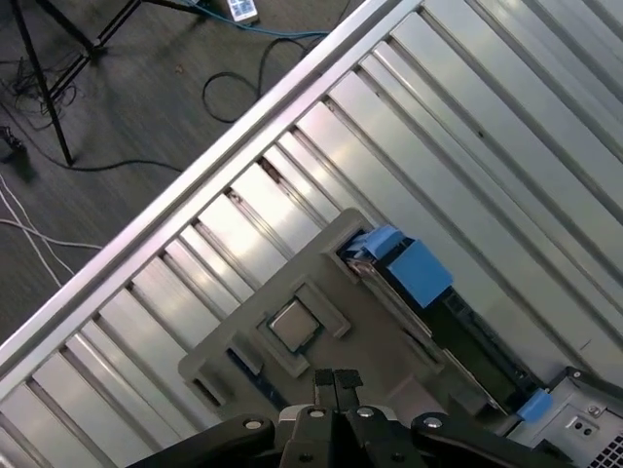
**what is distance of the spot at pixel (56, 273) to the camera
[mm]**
Somewhere near 1176 millimetres.

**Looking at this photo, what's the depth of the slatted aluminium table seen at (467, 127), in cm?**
Close to 34.8 centimetres.

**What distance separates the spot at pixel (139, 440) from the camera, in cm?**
33.4 centimetres or so.

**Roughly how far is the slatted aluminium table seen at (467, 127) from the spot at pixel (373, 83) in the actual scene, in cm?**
Best guess: 9.4 centimetres.

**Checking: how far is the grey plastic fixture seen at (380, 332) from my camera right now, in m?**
Roughly 0.330 metres from the viewpoint.

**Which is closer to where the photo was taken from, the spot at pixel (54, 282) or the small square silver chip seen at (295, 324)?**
The closer one is the small square silver chip seen at (295, 324).

